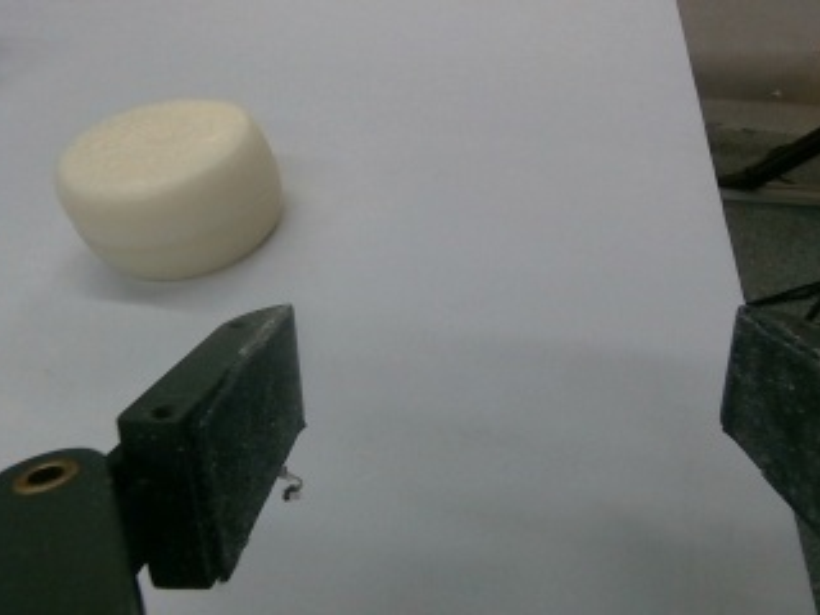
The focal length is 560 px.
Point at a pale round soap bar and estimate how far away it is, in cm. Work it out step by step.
Location: (167, 178)
Edge pixels: (75, 226), (269, 153)
Apparent span = sqrt((269 - 75)^2 + (226 - 153)^2) = 207 px
True span ≈ 6.1 cm
Depth = focal length * true span / apparent span = 560 * 6.1 / 207 = 16.5 cm
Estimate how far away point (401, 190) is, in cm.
21.0
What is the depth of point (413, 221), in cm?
19.6
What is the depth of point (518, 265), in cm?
17.8
